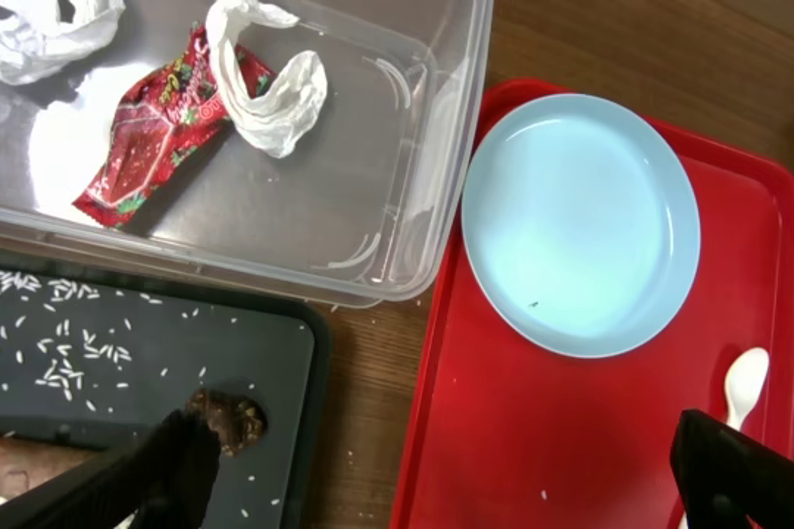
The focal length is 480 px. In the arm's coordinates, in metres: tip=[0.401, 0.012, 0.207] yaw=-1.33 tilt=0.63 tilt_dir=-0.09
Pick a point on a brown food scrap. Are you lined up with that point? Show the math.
Brown food scrap: pixel (233, 416)
Spot straight below the gripper: (362, 363)
Gap right in the image ≈ -0.072 m
Gap up in the image ≈ -0.028 m
Image right, in the arm's axes = (cos(yaw), sin(yaw)) = (cos(-1.33), sin(-1.33)) = (0.238, -0.971)
Image up, in the arm's axes = (-sin(yaw), cos(yaw)) = (0.971, 0.238)
Move = gap right * image right + gap up * image up = -0.072 * (0.238, -0.971) + (-0.028) * (0.971, 0.238) = (-0.044, 0.063) m
Goal = tip + move = (0.401, 0.012) + (-0.044, 0.063) = (0.357, 0.075) m
Length of the move = sqrt((-0.044)^2 + 0.063^2) = 0.077 m
Lined up (within 0.02 m)? 0.077 >= 0.02, so no
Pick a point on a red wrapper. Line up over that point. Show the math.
Red wrapper: pixel (171, 115)
Spot straight below the gripper: (362, 363)
Gap right in the image ≈ -0.115 m
Gap up in the image ≈ 0.143 m
Image right, in the arm's axes = (cos(yaw), sin(yaw)) = (cos(-1.33), sin(-1.33)) = (0.238, -0.971)
Image up, in the arm's axes = (-sin(yaw), cos(yaw)) = (0.971, 0.238)
Move = gap right * image right + gap up * image up = -0.115 * (0.238, -0.971) + 0.143 * (0.971, 0.238) = (0.111, 0.146) m
Goal = tip + move = (0.401, 0.012) + (0.111, 0.146) = (0.512, 0.158) m
Length of the move = sqrt(0.111^2 + 0.146^2) = 0.183 m
Lined up to begin with (within 0.02 m)? 0.183 >= 0.02, so no
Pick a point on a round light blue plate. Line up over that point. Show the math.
Round light blue plate: pixel (580, 212)
Spot straight below the gripper: (362, 363)
Gap right in the image ≈ 0.154 m
Gap up in the image ≈ 0.108 m
Image right, in the arm's axes = (cos(yaw), sin(yaw)) = (cos(-1.33), sin(-1.33)) = (0.238, -0.971)
Image up, in the arm's axes = (-sin(yaw), cos(yaw)) = (0.971, 0.238)
Move = gap right * image right + gap up * image up = 0.154 * (0.238, -0.971) + 0.108 * (0.971, 0.238) = (0.142, -0.124) m
Goal = tip + move = (0.401, 0.012) + (0.142, -0.124) = (0.543, -0.112) m
Length of the move = sqrt(0.142^2 + (-0.124)^2) = 0.189 m
Lined up to begin with (within 0.02 m)? 0.189 >= 0.02, so no
